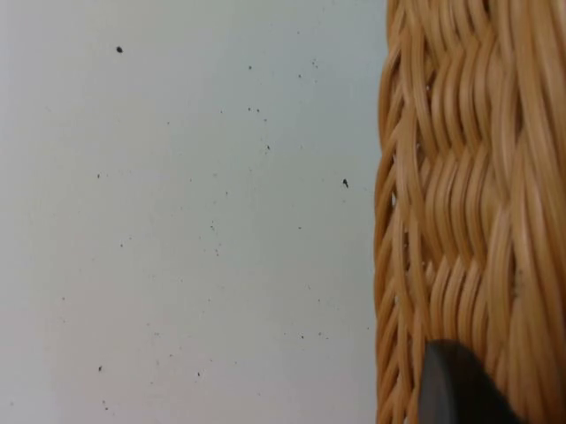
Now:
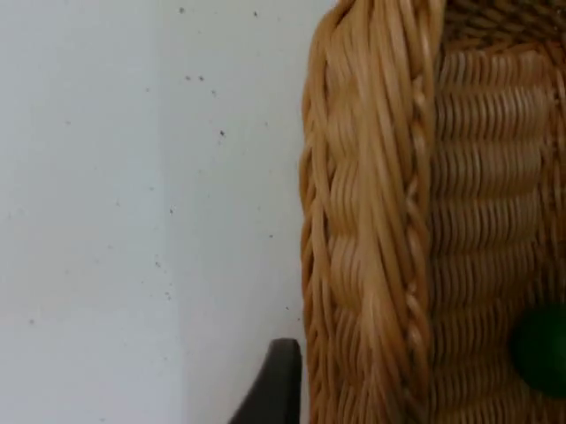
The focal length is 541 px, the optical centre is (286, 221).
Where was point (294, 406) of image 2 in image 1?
on the gripper
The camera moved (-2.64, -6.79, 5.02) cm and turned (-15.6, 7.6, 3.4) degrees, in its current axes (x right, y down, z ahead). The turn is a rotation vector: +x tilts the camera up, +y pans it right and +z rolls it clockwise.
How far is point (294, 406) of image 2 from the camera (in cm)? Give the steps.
Match in image 1: it moves with the camera, so can't triangulate
Estimated depth ≈ 9.0 cm
